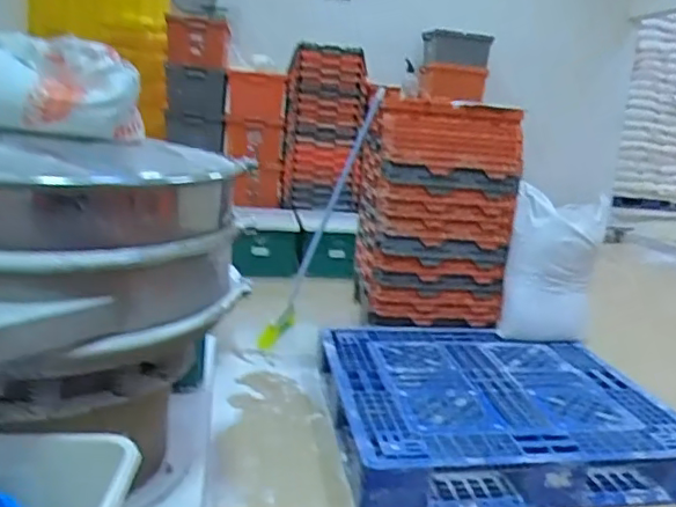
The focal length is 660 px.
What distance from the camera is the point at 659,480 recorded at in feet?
6.603

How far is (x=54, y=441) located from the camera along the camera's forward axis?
1.200 metres

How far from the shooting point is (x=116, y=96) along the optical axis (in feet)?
4.254

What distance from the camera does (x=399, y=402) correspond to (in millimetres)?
2207

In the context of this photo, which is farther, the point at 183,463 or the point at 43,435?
the point at 183,463

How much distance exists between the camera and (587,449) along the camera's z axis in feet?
6.415

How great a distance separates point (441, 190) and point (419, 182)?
0.118 meters

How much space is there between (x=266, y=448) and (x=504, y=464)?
2.571 ft

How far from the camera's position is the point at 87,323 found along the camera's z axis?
44.61 inches

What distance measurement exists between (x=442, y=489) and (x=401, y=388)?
20.44 inches

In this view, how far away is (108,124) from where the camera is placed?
1.320m

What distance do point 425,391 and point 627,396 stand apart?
800 mm

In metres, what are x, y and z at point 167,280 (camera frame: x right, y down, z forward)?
(-0.307, 0.050, 1.224)

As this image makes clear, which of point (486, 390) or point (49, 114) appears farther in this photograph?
point (486, 390)

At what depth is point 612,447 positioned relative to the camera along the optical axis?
1.966 m

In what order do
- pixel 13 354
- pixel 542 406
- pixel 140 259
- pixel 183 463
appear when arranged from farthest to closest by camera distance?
pixel 542 406, pixel 183 463, pixel 140 259, pixel 13 354

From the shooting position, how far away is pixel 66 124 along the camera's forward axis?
125.5 centimetres

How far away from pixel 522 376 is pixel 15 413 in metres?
1.856

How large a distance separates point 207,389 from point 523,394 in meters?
1.135

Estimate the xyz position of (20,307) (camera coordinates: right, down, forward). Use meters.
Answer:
(-0.502, 0.086, 1.094)

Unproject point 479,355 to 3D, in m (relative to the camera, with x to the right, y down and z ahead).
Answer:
(0.608, 0.439, 2.762)

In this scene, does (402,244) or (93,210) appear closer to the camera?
(93,210)

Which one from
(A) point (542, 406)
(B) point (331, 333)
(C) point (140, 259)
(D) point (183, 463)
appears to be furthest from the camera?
(B) point (331, 333)
